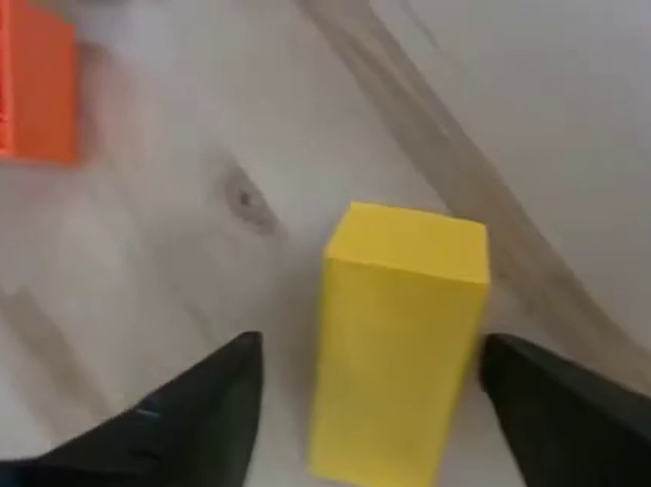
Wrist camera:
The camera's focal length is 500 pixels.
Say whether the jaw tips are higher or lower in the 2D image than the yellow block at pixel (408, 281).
In the 2D image, the jaw tips appear lower than the yellow block at pixel (408, 281).
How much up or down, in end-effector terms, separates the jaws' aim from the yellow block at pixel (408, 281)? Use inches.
You need 1.1 inches up.
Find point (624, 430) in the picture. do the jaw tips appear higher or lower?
In the picture, the jaw tips appear higher than point (624, 430).
